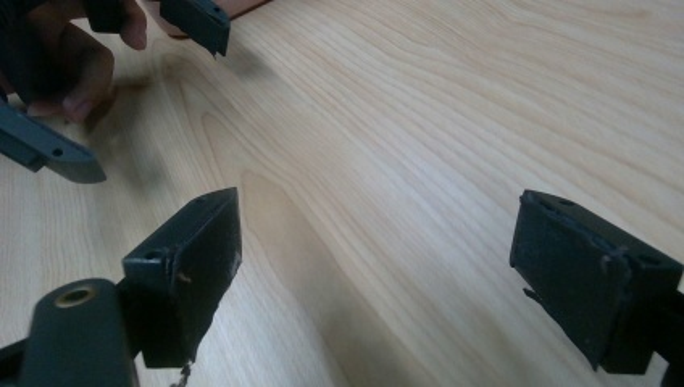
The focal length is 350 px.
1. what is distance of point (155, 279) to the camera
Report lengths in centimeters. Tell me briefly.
Looks like 6.2cm.
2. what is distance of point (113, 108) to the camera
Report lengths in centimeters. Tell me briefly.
Looks like 22.4cm.
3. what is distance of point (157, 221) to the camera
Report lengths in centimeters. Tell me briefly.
Looks like 16.5cm.
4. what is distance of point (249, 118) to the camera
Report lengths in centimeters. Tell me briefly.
Looks like 19.5cm.
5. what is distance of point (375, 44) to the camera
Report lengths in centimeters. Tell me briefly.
Looks like 21.5cm.
